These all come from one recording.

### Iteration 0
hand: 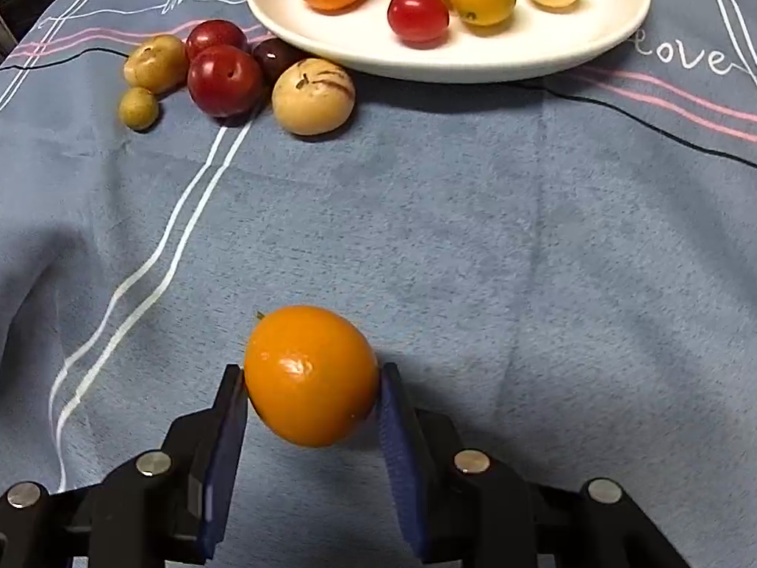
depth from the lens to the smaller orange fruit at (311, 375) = 10.2 centimeters

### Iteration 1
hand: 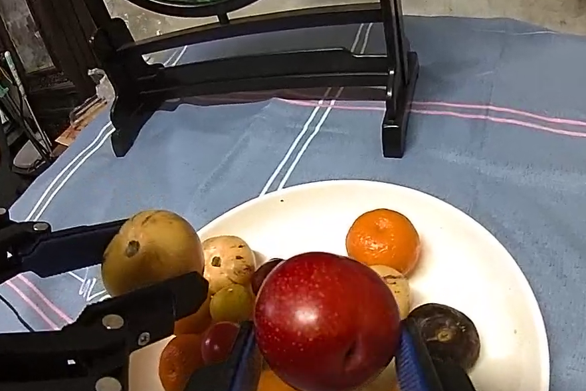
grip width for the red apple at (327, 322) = 4.1 centimeters
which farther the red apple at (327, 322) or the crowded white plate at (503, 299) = the crowded white plate
